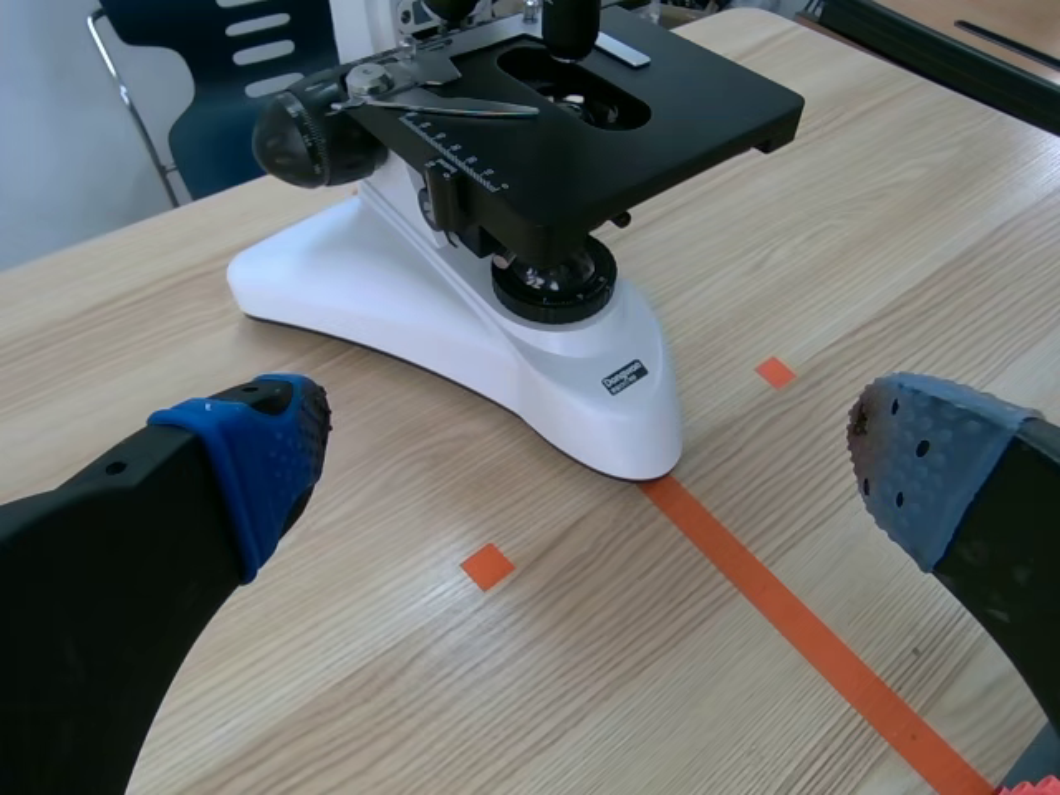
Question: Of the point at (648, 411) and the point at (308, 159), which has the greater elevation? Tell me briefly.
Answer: It's the point at (308, 159).

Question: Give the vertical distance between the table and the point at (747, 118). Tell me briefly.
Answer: It's 177 mm up.

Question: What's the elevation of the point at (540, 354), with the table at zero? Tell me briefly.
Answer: It's 64 mm up.

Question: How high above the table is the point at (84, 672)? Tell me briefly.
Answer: It's 233 mm up.

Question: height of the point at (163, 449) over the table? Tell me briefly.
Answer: It's 236 mm up.

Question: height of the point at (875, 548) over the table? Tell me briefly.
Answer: Its height is 0 mm.

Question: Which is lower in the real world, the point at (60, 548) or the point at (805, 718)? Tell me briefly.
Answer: The point at (805, 718) is lower.

